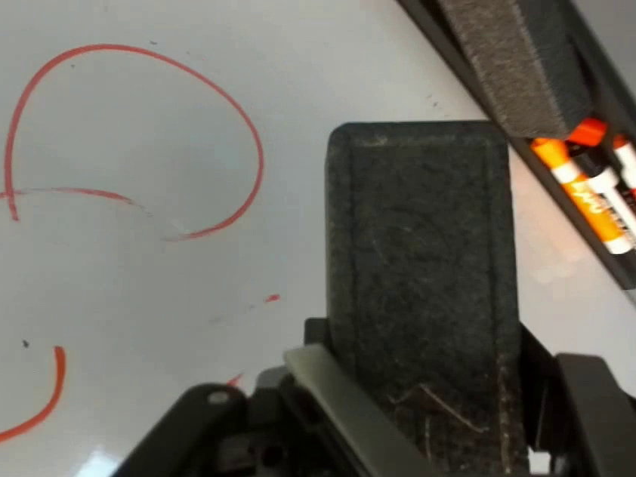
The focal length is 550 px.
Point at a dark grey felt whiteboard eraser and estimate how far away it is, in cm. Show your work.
Position in the image: (423, 314)
Edge pixels: (327, 303), (516, 293)
Apparent span = √((516 − 327)² + (303 − 293)²) = 189 px
True span ≈ 4.8 cm
Depth = focal length × true span ÷ apparent span = 550 × 4.8 ÷ 189 = 14.0 cm
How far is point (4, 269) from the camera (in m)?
0.217
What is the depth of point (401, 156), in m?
0.142
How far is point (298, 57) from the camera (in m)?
0.302
